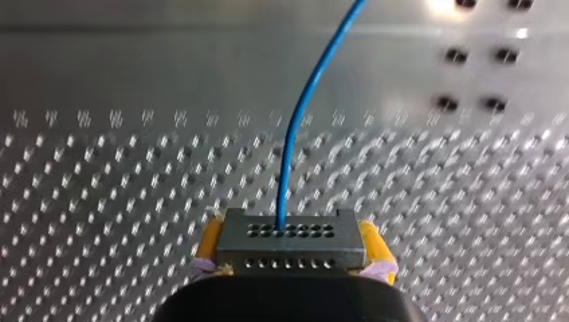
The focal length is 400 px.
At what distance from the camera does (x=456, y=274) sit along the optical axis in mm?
304

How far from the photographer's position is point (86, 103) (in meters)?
0.24

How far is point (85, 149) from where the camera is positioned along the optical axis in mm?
258

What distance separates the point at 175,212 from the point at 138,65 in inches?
3.98

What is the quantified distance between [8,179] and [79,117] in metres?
0.07

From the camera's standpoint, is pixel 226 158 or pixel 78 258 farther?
pixel 78 258

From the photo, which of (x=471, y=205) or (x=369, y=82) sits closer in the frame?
(x=369, y=82)

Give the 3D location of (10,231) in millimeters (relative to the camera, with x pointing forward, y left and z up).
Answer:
(286, 195, -42)

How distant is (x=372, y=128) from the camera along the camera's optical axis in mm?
251

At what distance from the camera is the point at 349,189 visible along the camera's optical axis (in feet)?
0.89

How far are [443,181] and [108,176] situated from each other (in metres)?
0.22

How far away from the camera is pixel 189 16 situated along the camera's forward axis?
0.727 feet

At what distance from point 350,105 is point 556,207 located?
16.3 centimetres

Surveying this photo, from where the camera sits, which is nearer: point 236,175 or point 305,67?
point 305,67

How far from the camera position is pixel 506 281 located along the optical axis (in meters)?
0.31

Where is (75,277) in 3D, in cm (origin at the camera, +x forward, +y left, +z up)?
(30.5, 15.8, -7.9)

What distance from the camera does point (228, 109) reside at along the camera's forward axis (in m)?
0.25

